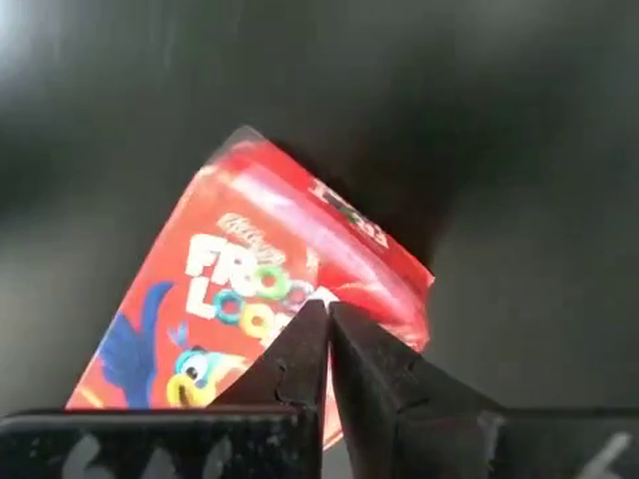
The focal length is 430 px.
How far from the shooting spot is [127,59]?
0.13 metres

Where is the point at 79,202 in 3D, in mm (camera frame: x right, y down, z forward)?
(-92, -14, 158)

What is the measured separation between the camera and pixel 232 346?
127mm

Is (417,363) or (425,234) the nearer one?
(417,363)

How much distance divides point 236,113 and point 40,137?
8.0 cm

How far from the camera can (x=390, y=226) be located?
0.444ft

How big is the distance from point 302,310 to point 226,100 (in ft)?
0.24

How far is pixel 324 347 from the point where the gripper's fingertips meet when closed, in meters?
0.03

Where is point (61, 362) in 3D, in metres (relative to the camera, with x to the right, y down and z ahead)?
(-0.122, 0.059, 0.195)

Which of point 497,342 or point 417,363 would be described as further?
point 497,342

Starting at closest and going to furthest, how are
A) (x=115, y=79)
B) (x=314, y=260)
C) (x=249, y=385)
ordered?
1. (x=249, y=385)
2. (x=314, y=260)
3. (x=115, y=79)

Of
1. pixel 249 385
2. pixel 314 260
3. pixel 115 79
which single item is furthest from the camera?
pixel 115 79

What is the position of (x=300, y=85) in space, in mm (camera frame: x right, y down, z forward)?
(-6, -45, 126)

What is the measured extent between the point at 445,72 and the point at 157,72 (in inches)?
3.40

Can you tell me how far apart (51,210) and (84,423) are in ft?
0.52

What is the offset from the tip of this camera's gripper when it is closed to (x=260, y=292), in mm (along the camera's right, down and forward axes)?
(-19, -5, 12)

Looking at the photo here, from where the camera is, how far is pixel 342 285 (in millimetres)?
115

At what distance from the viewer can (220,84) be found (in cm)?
13.1

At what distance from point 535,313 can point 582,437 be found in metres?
0.11

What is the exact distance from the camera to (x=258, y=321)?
12.3 cm

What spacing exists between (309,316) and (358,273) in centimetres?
2.4

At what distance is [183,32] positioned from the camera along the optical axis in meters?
0.13

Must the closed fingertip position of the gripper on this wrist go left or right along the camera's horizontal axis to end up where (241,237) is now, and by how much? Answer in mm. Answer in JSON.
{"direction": "left", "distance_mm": 24}

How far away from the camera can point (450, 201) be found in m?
0.13

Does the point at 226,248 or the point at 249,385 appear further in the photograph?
the point at 226,248

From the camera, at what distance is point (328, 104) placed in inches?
4.96

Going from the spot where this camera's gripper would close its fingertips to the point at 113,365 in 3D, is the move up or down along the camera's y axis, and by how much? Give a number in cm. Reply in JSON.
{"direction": "down", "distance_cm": 2.3}
